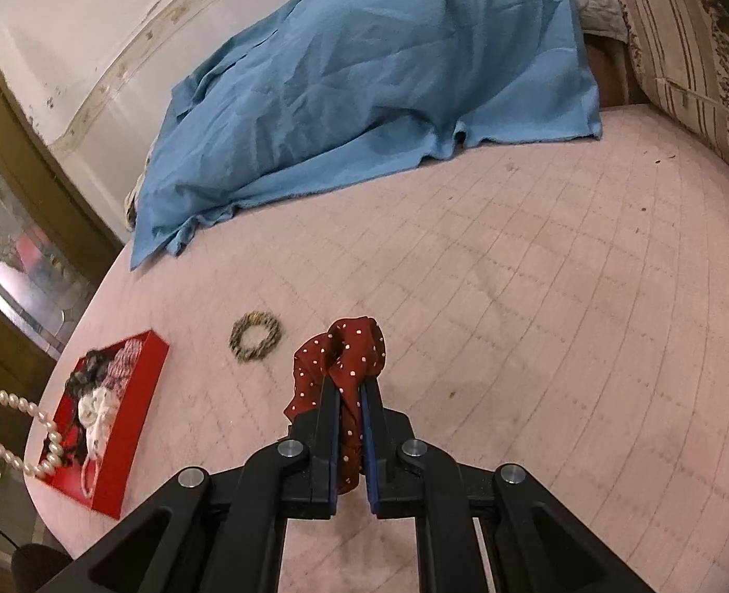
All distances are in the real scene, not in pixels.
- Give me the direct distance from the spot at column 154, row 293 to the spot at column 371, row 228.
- 0.411 m
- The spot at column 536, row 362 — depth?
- 0.182 m
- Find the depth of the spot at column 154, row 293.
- 0.484 m
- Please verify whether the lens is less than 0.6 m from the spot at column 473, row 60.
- yes
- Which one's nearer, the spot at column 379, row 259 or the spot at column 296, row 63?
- the spot at column 379, row 259
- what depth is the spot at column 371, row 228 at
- 0.350 m
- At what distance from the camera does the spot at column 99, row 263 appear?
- 0.983 m
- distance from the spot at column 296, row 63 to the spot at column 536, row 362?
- 0.499 m
